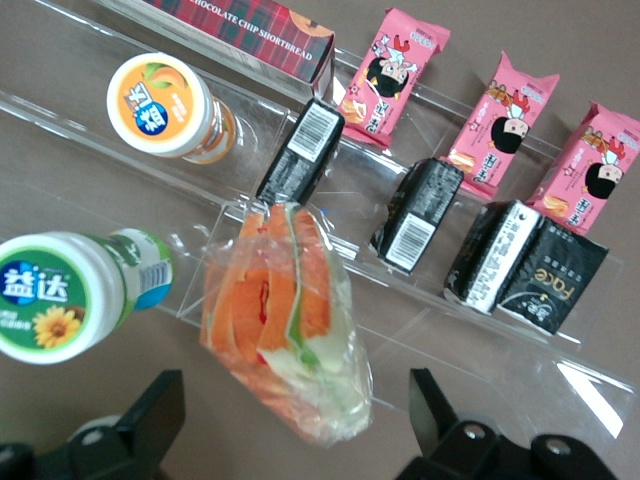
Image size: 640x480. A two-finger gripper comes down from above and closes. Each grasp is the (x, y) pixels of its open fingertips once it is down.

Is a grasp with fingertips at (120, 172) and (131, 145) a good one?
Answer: Yes

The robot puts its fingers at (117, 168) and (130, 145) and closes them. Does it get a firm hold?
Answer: Yes

